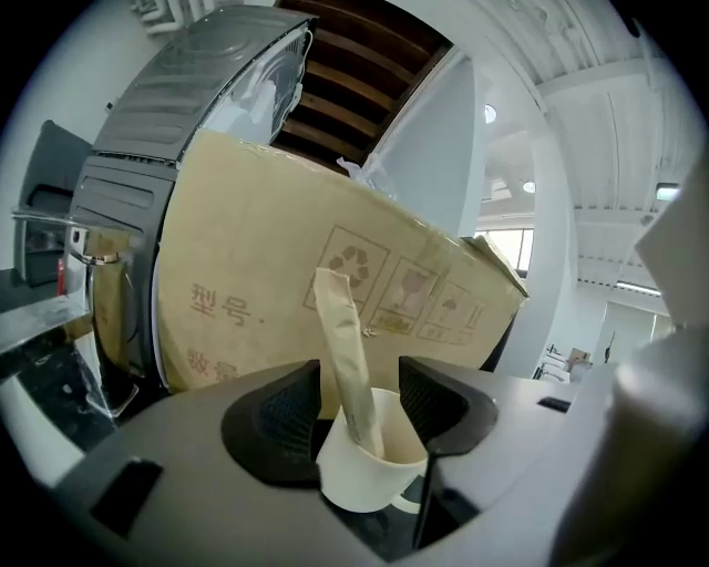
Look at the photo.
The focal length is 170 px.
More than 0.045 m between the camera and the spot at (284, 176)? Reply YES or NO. YES
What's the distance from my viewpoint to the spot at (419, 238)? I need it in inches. Approx. 5.5 in
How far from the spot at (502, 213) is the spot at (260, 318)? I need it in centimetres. Approx. 396.0 cm
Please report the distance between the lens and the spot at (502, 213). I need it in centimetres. Approx. 249.0 cm
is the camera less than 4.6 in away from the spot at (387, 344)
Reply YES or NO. NO
